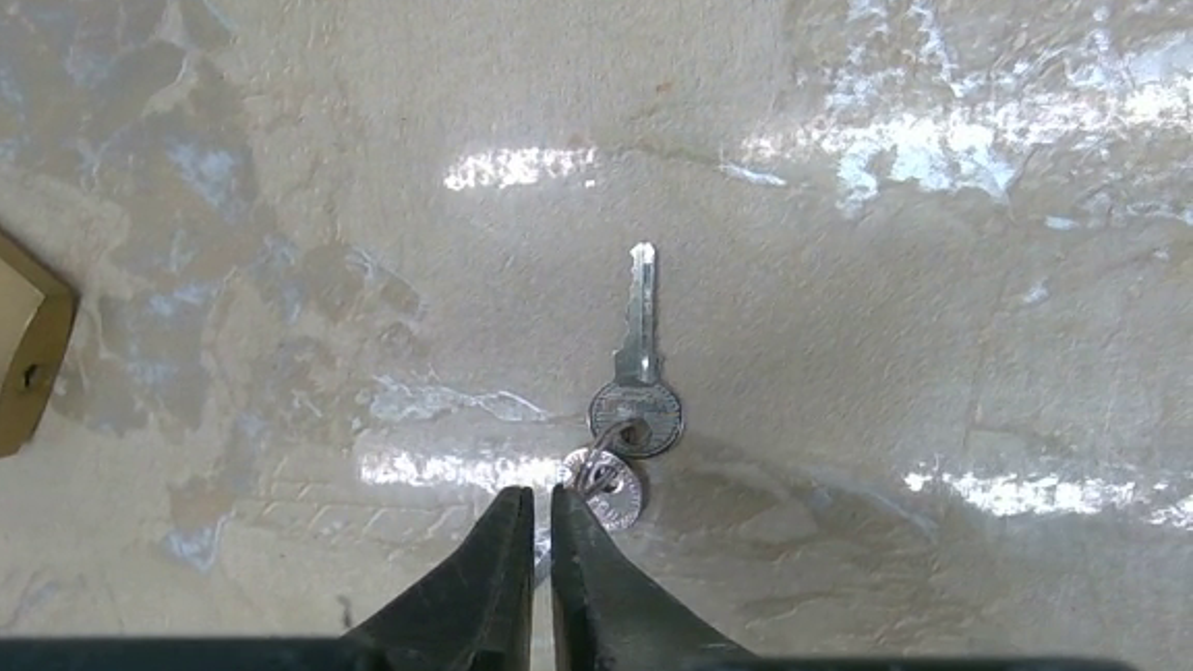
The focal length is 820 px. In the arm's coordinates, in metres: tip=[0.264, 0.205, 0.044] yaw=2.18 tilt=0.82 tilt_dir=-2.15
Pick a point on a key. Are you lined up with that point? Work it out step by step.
Key: pixel (638, 400)
Spot straight below the gripper: (596, 470)
Offset right in the image ≈ 0.009 m
Offset up in the image ≈ 0.016 m
Image right, in the arm's axes = (cos(yaw), sin(yaw)) = (cos(2.18), sin(2.18)) = (-0.572, 0.820)
Image up, in the arm's axes = (-sin(yaw), cos(yaw)) = (-0.820, -0.572)
Move = offset right * image right + offset up * image up = 0.009 * (-0.572, 0.820) + 0.016 * (-0.820, -0.572) = (-0.018, -0.002) m
Target = tip + move = (0.264, 0.205) + (-0.018, -0.002) = (0.246, 0.203) m
Distance to move = sqrt((-0.018)^2 + (-0.002)^2) = 0.018 m
Lined up (within 0.02 m)? 0.018 < 0.02, so yes
